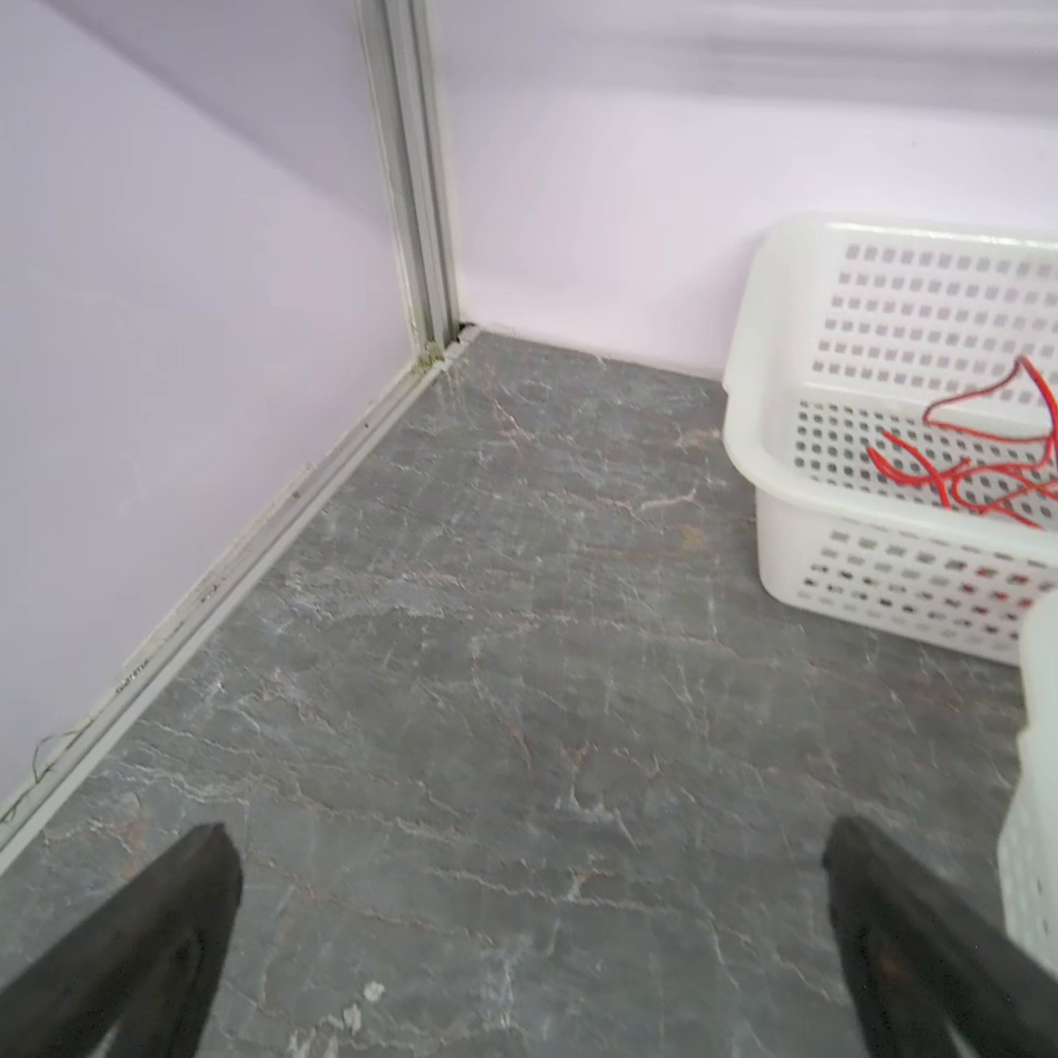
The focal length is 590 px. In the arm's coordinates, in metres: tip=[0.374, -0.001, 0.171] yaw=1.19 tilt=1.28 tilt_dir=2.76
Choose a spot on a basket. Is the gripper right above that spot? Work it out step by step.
Basket: pixel (887, 317)
Going straight down, the gripper lands at: (523, 1036)
Offset right in the picture ~ 0.243 m
Offset up in the picture ~ 0.326 m
Picture right, in the arm's axes = (cos(yaw), sin(yaw)) = (cos(1.19), sin(1.19)) = (0.372, 0.928)
Picture up, in the arm's axes = (-sin(yaw), cos(yaw)) = (-0.928, 0.372)
Move = offset right * picture right + offset up * picture up = 0.243 * (0.372, 0.928) + 0.326 * (-0.928, 0.372) = (-0.212, 0.347) m
Target = tip + move = (0.374, -0.001) + (-0.212, 0.347) = (0.162, 0.346) m
Length of the move = sqrt((-0.212)**2 + 0.347**2) = 0.407 m
Lined up (within 0.02 m)? 0.407 >= 0.02, so no
